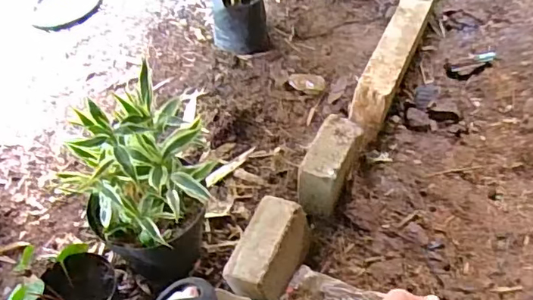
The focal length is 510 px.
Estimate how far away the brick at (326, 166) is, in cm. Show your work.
Opposite edges: (348, 118), (308, 213)
Real size ≈ 21.5 cm
Apparent size = √((348 - 308)² + (213 - 118)²) = 103 px
Distance = focal length × real size / apparent size = 510 × 21.5 / 103 = 106.5 cm
